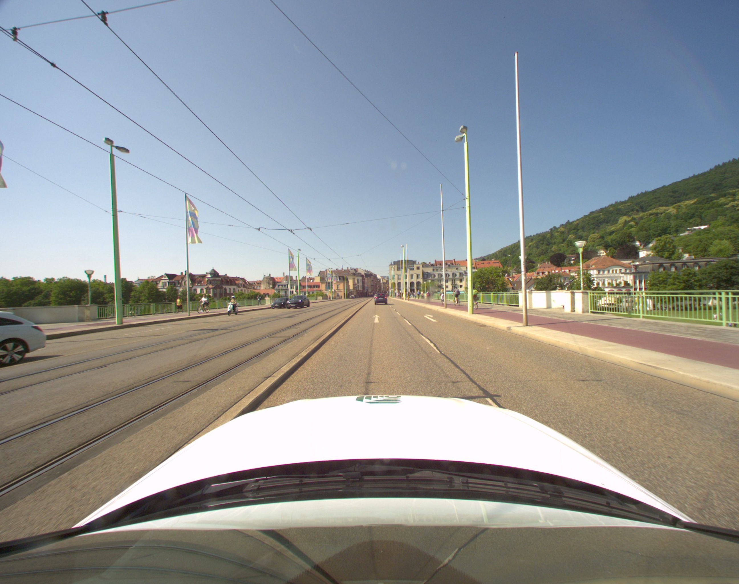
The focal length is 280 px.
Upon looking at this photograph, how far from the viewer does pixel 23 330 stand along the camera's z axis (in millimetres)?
7139

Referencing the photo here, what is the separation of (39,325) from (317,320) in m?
9.64

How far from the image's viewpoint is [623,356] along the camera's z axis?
549 cm

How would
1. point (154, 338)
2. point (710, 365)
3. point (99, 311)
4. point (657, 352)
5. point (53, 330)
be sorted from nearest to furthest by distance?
point (710, 365) < point (657, 352) < point (53, 330) < point (154, 338) < point (99, 311)

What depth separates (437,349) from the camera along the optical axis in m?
7.24

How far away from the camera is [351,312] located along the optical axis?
2096cm

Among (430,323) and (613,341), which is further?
(430,323)

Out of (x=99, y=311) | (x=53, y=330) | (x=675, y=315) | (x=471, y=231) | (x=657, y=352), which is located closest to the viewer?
(x=657, y=352)

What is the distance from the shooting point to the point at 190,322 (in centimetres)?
1842

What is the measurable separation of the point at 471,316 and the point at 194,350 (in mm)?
12103

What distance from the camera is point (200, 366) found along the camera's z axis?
583 cm

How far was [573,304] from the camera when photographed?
46.0ft

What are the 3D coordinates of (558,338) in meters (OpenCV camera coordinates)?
(5.06, 1.30, 7.60)

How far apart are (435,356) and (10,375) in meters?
8.68

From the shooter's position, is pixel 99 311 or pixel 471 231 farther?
pixel 99 311

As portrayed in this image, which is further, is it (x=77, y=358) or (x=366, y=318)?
(x=366, y=318)

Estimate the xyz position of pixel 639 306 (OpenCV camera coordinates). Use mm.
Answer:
(10257, 607, 10716)

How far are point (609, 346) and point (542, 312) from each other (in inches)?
358

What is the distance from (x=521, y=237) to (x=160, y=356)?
38.5 ft

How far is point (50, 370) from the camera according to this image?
19.4 ft

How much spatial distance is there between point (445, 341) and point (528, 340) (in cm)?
249

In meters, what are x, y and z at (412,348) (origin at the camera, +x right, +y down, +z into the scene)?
(1.01, 1.54, 7.45)

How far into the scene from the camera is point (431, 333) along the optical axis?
33.2 feet
